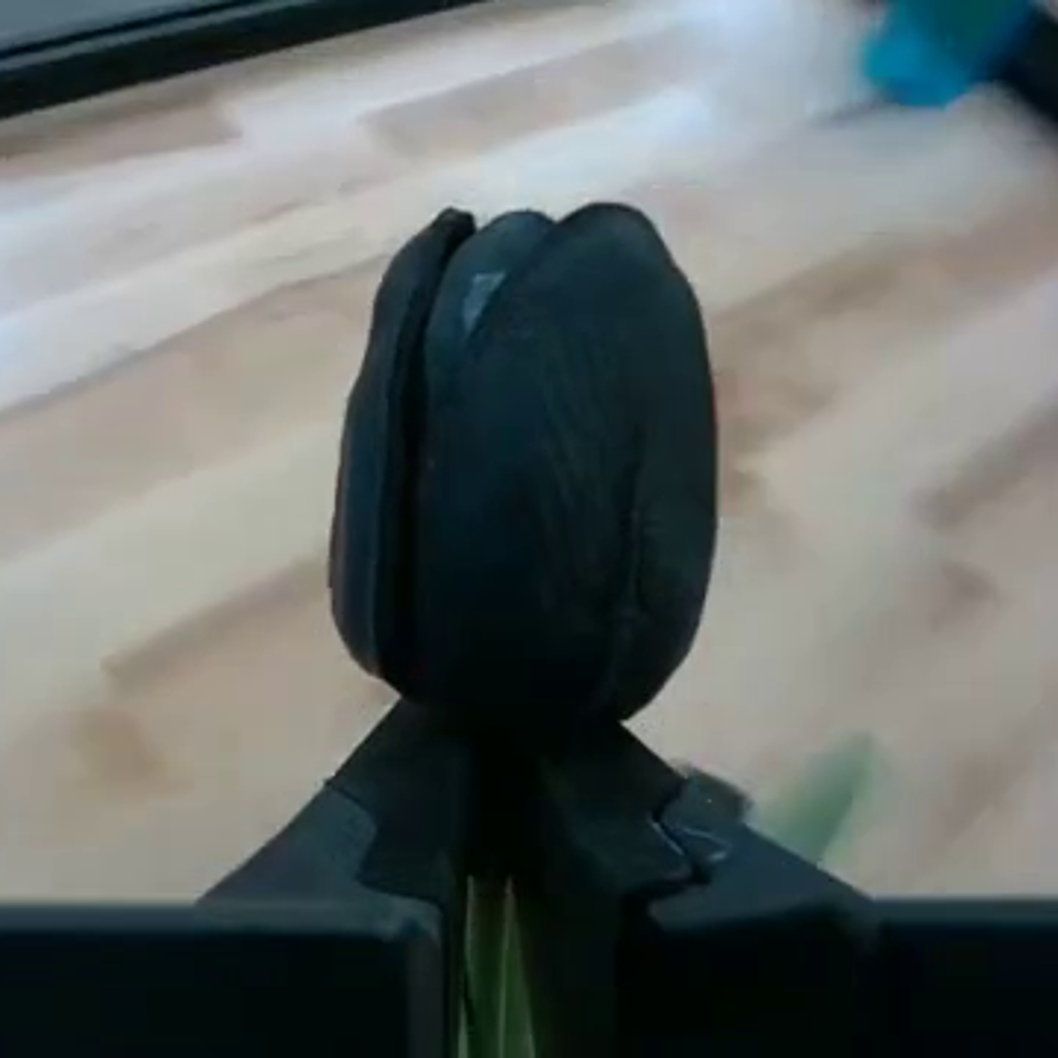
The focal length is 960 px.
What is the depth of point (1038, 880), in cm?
27.3
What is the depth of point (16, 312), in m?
0.322
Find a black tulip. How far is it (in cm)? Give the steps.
Pixel: (521, 539)
Edges: (524, 213), (524, 736)
Apparent size = 736 − 213 = 523 px
True size ≈ 5.0 cm
Depth = focal length × true size / apparent size = 960 × 5.0 / 523 = 9.2 cm
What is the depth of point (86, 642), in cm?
26.5
